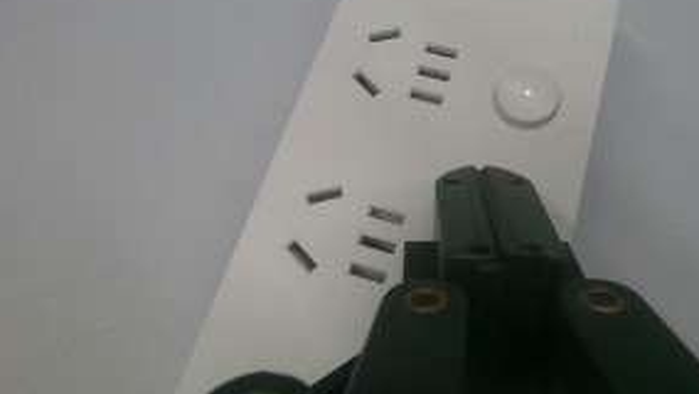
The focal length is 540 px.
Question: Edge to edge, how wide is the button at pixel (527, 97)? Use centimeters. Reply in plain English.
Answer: The button at pixel (527, 97) is roughly 1.4 cm across.

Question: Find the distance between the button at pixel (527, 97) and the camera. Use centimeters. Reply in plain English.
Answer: The range from the camera to the button at pixel (527, 97) is 12.1 cm.

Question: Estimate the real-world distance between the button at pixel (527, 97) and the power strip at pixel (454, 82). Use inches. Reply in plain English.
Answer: The button at pixel (527, 97) and the power strip at pixel (454, 82) are 0.7 in apart.

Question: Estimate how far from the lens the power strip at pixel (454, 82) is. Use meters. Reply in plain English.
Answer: The distance from the camera to the power strip at pixel (454, 82) is 0.124 m.

